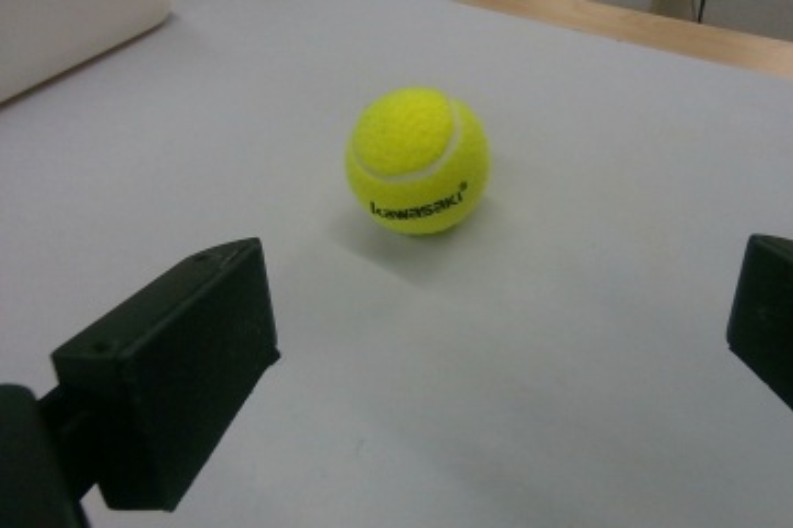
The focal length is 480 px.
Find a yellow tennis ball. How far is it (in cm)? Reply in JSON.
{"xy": [417, 159], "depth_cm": 19.6}
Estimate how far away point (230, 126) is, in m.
0.310
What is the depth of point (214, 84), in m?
0.343
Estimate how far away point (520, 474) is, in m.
0.169
